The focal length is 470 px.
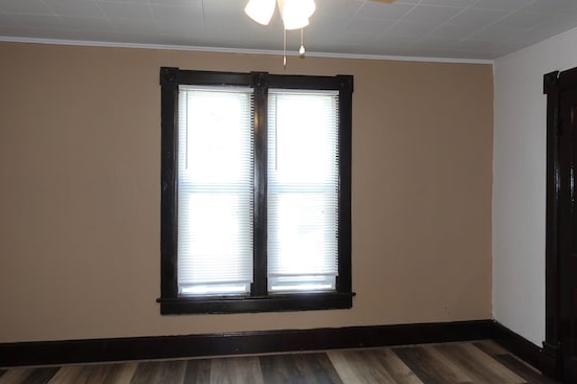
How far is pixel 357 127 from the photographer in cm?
405

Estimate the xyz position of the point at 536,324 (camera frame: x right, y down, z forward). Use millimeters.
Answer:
(1964, 1052, 3637)

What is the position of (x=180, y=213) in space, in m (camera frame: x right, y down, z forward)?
(-0.89, 0.18, 3.90)

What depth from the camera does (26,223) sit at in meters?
3.75

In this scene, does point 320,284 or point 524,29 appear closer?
point 524,29

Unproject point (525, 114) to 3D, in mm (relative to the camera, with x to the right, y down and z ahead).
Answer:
(1950, -638, 3752)

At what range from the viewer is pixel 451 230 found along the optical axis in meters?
4.19

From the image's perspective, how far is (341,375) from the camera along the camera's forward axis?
3.55 metres

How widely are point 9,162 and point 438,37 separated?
3453 millimetres

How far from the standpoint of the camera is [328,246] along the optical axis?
4.06 m

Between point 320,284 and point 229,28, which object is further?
point 320,284

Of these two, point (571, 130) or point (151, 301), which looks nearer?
point (571, 130)

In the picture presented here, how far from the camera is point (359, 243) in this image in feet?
13.4

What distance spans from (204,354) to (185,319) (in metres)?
0.32

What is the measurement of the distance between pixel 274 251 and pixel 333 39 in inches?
71.2

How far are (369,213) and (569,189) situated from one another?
61.1 inches

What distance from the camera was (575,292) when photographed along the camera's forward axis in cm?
321

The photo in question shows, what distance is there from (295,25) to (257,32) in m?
1.49

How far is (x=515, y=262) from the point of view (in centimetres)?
392

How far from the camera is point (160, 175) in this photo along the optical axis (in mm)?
3853

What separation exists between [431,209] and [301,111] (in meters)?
1.47
